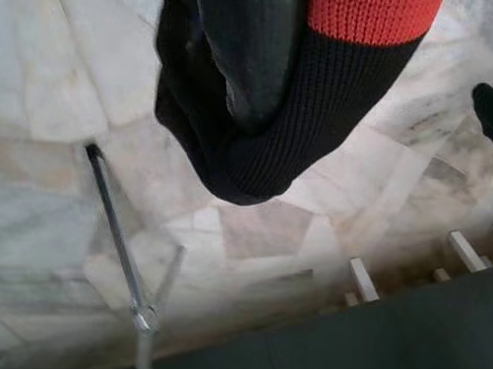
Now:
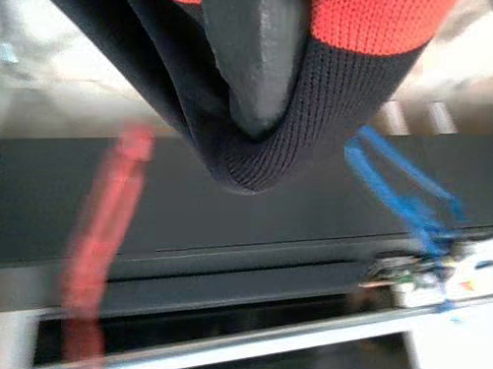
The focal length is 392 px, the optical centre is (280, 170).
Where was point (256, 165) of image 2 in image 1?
on the gripper
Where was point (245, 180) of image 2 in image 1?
on the gripper
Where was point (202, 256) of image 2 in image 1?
out of view
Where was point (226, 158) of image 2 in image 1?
on the gripper
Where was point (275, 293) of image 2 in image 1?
out of view
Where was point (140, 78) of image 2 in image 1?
on the gripper
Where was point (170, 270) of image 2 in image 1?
out of view
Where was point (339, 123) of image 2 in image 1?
on the gripper
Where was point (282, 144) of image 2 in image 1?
on the gripper
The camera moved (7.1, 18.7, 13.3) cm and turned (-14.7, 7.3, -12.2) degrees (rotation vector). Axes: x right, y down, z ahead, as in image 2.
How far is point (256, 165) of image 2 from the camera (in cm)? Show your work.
Match in image 1: it moves with the camera, so can't triangulate
Estimated depth ≈ 8.2 cm
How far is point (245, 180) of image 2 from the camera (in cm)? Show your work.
Match in image 1: it moves with the camera, so can't triangulate
Estimated depth ≈ 8.7 cm
